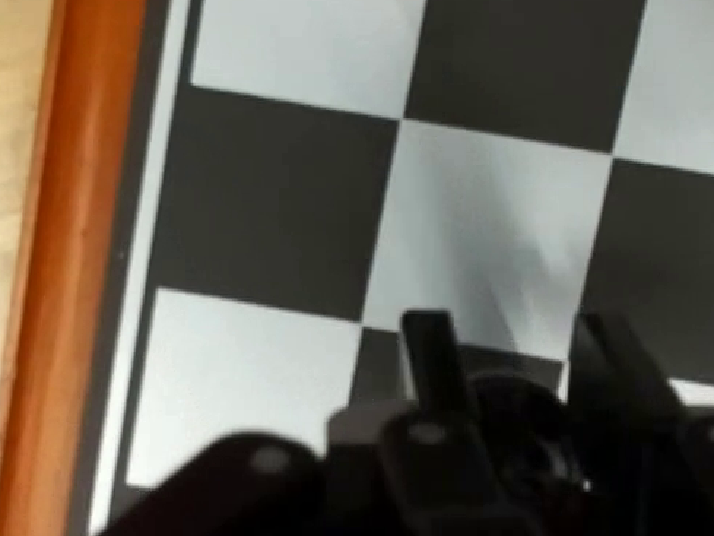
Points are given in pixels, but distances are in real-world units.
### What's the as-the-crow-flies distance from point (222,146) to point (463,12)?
About 5 cm

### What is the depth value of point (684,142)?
About 20 cm

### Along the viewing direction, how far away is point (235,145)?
About 20 cm

